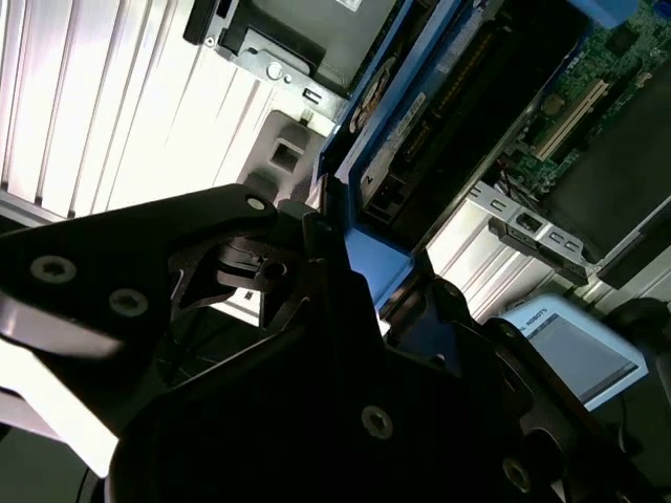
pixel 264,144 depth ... 0.443 meters
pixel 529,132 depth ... 0.416 meters
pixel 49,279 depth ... 0.066 meters
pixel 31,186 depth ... 0.484 meters
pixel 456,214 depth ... 0.484 meters
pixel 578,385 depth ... 0.580 meters
